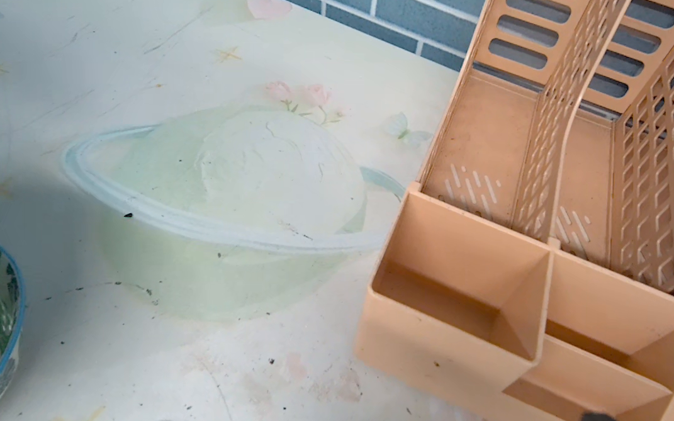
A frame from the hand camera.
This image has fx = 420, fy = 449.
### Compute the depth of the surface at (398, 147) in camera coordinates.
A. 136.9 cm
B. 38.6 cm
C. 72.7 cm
B

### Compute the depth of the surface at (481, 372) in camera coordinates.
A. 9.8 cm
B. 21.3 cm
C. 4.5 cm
B

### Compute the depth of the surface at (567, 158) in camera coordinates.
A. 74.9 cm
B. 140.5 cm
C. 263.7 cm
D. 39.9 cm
D

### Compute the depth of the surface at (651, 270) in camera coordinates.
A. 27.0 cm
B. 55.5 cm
A

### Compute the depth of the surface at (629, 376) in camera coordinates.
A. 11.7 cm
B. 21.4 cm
B

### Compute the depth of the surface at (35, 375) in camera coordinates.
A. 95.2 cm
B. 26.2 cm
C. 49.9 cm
B

